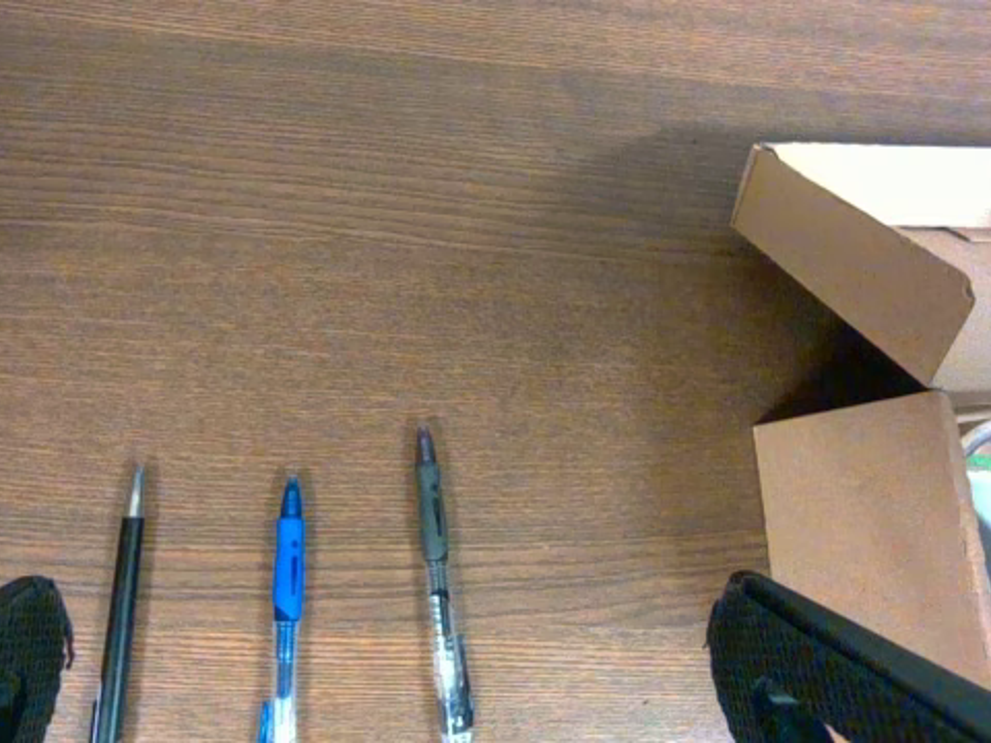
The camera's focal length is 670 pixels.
- The grey pen seen at (449, 642): lateral and vertical shift needed to align the TCP? Answer in cm. Roughly is fine. Answer in JSON. Use signs: + is right and up.
- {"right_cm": 2, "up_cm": -15}
- Which direction and how far sideways to align the fingertips with the black pen seen at (110, 708)? Answer in cm. Roughly is fine. Answer in JSON. Use signs: + is right.
- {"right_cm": -11}
- What distance lies between the blue pen seen at (288, 570) and the tips of the gripper? Answer in cm. Roughly is fine. Answer in JSON.
- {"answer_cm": 19}
- Along the tool's pointing axis, how far past the tip is the grey pen seen at (449, 642)? Answer in cm. Roughly is fine. Answer in JSON.
- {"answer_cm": 13}
- How much more forward travel do the fingers need to be level with the black pen seen at (110, 708)? Answer in cm. Roughly is fine. Answer in JSON.
- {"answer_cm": 11}
- What's the image-vertical offset of the black pen seen at (110, 708) from the gripper's line in the wrist camera? Answer in cm. Roughly is fine. Answer in JSON. Positive means up.
- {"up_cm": -16}
